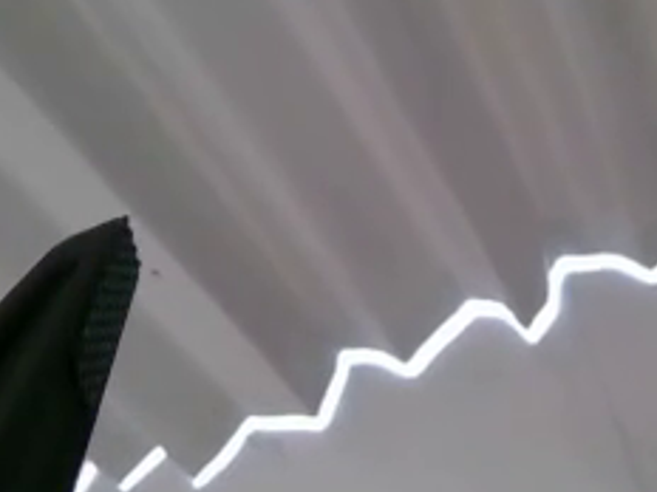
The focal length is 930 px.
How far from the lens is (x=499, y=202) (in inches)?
54.27

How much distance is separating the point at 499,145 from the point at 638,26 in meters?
0.25

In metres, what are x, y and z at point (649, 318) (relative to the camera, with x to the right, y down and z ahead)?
(0.460, 0.105, 1.282)

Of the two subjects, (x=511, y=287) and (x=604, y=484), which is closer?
(x=604, y=484)

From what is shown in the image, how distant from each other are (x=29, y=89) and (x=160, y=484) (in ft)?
2.26

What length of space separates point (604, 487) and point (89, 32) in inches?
32.98

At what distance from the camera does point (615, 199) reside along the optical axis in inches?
54.85

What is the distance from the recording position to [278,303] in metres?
1.45

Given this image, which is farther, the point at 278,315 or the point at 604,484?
the point at 278,315

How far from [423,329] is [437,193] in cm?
23.6

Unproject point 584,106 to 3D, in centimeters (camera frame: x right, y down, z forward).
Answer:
(36.2, -19.7, 128.2)

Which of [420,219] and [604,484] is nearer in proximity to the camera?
[604,484]

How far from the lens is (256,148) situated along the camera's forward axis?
1.25m

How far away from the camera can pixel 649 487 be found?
111.4 centimetres

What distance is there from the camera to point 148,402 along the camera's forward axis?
1.51m

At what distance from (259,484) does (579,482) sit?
49.7cm

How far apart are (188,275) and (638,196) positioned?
0.70 meters

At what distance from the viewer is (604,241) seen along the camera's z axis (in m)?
1.40

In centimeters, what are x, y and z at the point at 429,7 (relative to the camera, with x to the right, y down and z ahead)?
(12.6, -29.5, 114.4)

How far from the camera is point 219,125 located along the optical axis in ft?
3.98

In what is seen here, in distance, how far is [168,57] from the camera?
113.2 centimetres
